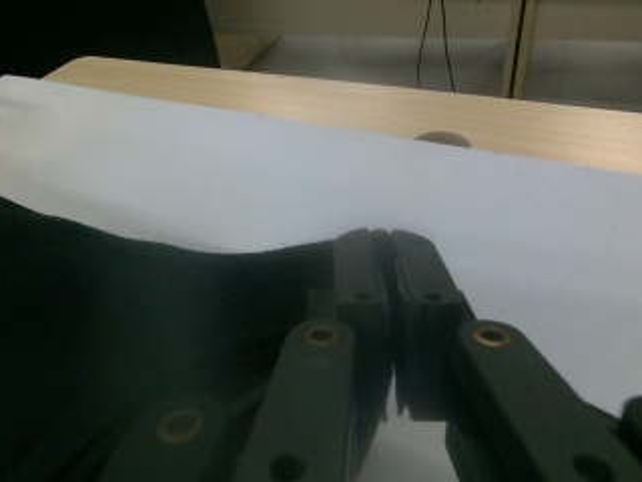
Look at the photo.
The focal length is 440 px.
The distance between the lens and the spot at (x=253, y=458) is 4.8 centimeters.
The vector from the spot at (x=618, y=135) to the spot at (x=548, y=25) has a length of 111.3 centimeters.
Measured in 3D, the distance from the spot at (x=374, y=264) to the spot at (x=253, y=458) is 5.3 centimeters.
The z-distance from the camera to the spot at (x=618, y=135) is 31.1 centimeters.
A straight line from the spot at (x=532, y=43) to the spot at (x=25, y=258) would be 143.0 centimeters long.
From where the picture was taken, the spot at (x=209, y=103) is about 45.8 centimeters away.
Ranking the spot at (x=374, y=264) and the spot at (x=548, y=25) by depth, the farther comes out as the spot at (x=548, y=25).
